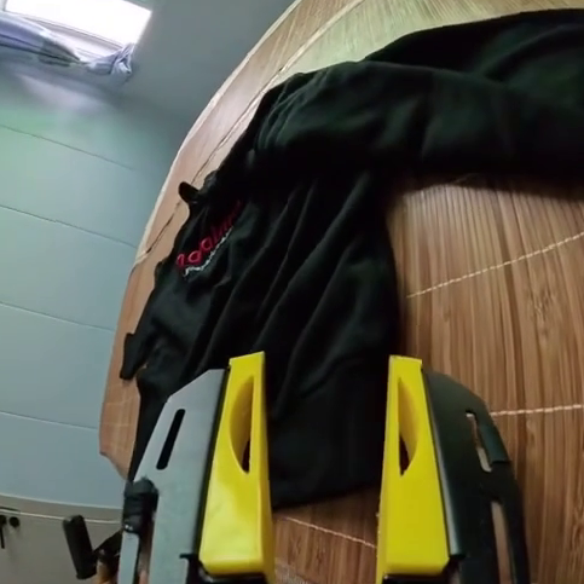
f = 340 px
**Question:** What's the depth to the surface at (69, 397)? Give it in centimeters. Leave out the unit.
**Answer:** 173.6

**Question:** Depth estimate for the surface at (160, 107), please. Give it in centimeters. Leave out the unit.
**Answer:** 262.6

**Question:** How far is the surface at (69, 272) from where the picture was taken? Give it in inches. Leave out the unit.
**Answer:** 77.1

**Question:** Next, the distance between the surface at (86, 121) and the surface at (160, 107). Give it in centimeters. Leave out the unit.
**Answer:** 62.6

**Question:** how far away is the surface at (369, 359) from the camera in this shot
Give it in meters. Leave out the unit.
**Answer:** 0.245

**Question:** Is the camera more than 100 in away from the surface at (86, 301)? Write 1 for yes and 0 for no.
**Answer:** 0

